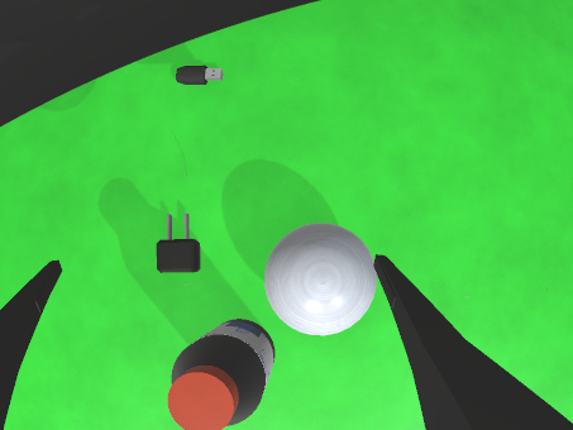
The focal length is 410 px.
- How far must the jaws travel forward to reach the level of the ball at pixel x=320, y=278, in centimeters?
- 5.2 cm more.
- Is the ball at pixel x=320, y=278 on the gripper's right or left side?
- Easy: right.
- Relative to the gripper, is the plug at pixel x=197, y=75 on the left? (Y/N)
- Y
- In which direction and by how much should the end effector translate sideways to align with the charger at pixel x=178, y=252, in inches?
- 1.2 in left, more or less.
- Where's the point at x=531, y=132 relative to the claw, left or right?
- Easy: right.
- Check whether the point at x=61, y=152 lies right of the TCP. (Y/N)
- N
